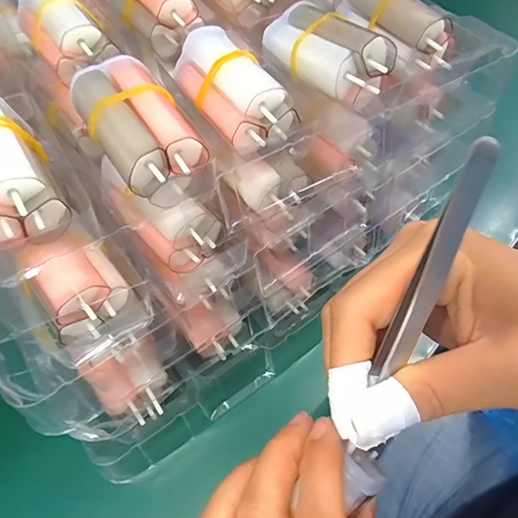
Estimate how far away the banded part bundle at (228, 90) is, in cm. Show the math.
Edges: (186, 36), (284, 143)
Real span ≈ 6.7 cm
Span in the image = √((284 - 186)² + (143 - 36)²) = 145 px
Focal length ≈ 440 px
Depth = focal length · real span / span in the image = 440 · 6.7 / 145 = 20.3 cm
